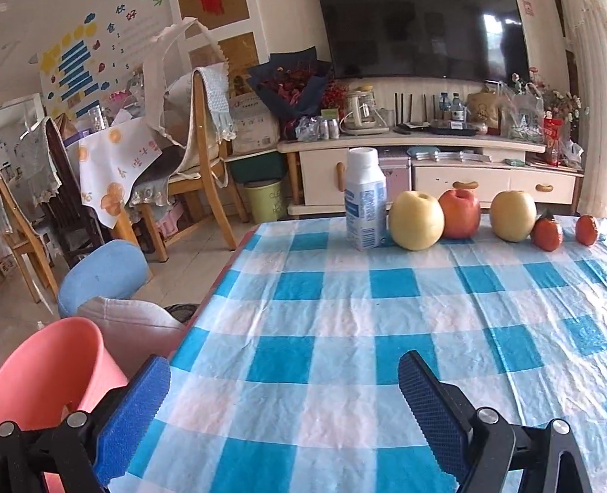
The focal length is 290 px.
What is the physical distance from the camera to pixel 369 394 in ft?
0.68

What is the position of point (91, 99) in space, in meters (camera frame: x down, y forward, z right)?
(-1.186, 1.611, -1.581)

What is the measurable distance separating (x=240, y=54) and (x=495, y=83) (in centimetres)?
148.1

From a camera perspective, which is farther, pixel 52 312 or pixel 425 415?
pixel 52 312

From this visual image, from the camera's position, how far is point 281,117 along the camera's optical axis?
4.680 ft

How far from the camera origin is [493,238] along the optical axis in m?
0.39

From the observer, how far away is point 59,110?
1645mm

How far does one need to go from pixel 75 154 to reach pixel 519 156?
215.8 centimetres

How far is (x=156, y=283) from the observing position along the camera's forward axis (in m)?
1.32

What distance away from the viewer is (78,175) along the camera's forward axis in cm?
99.5

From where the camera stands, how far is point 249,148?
59.83 inches

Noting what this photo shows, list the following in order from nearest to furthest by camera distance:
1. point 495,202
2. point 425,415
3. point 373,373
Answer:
point 425,415, point 373,373, point 495,202

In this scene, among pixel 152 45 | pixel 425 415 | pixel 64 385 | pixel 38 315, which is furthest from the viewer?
pixel 38 315

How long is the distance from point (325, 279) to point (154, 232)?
4.340 ft

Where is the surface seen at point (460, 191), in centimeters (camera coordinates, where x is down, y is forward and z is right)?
(-8.7, 39.3, 23.6)

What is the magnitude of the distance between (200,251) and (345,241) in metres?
1.25

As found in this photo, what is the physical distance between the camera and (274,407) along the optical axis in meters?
0.21

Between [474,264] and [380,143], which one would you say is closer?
[474,264]

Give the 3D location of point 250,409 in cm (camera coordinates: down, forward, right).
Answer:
(13.0, 20.6, -4.1)

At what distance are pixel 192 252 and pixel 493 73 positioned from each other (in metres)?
2.04

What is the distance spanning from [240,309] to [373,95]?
152.3cm

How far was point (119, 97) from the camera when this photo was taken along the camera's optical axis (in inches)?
45.81

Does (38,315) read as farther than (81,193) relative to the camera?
Yes
